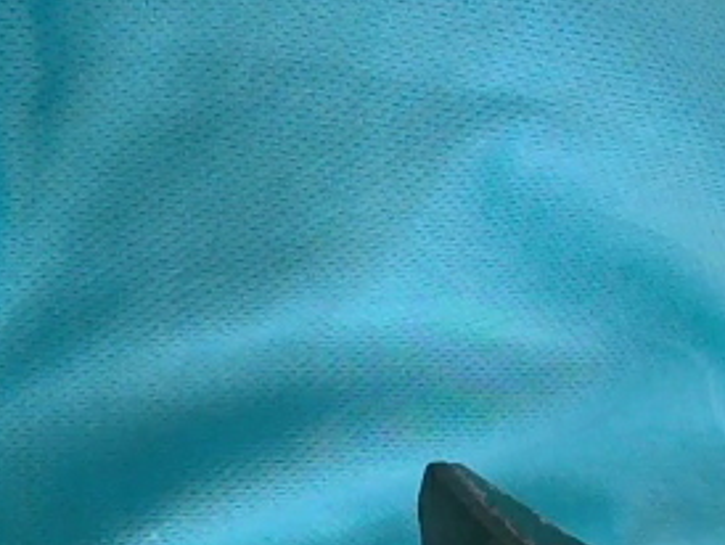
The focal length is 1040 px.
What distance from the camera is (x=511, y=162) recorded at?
0.19 metres

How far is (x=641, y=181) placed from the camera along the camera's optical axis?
0.21m

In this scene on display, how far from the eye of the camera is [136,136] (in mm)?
160

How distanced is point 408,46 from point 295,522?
0.299 ft

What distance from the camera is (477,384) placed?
21.6 cm

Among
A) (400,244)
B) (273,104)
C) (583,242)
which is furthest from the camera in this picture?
(583,242)

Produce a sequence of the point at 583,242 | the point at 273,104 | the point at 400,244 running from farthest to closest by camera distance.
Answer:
the point at 583,242
the point at 400,244
the point at 273,104

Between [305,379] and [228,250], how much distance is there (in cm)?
3.3

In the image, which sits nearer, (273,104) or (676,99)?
(273,104)

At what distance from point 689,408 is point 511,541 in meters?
0.15

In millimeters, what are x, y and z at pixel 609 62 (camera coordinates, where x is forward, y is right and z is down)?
(191, 42, -36)

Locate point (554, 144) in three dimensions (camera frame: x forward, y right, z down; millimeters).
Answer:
(194, 33, -22)

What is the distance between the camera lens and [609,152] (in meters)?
0.20

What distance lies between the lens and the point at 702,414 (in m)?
0.26

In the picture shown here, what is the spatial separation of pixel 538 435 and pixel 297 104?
0.329 feet

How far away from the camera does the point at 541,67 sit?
18.4 cm

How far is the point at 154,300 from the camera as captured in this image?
0.17 meters

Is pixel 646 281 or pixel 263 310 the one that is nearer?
pixel 263 310

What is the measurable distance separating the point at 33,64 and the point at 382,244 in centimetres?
6.9

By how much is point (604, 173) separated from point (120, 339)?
0.10 m

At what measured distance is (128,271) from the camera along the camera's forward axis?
168 millimetres

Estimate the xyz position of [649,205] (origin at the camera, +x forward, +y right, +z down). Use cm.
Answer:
(21.4, 5.5, -1.3)

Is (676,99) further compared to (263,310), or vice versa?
(676,99)
